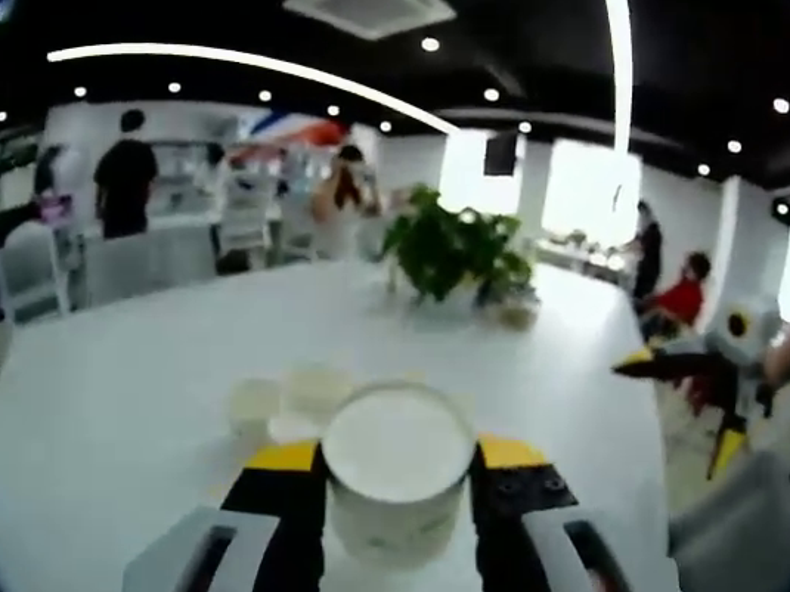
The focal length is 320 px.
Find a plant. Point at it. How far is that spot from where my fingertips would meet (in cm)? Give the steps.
Where the fingertips would meet: pixel (382, 427), depth ≈ 12.4 cm
Plant: pixel (443, 247), depth ≈ 70.5 cm
Ahead = object depth - fingertip depth = 70.5 - 12.4 = 58.1 cm
Right of the fingertips ≈ 12.8 cm
Down from the fingertips ≈ -18.6 cm
Straight-line distance = sqrt(ahead^2 + right^2 + down^2) = sqrt(58.1^2 + 12.8^2 + (-18.6)^2) = 62.3 cm
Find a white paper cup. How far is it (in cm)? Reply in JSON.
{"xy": [397, 445], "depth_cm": 9.6}
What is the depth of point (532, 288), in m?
0.783
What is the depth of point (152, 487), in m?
0.228
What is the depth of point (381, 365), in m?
0.557
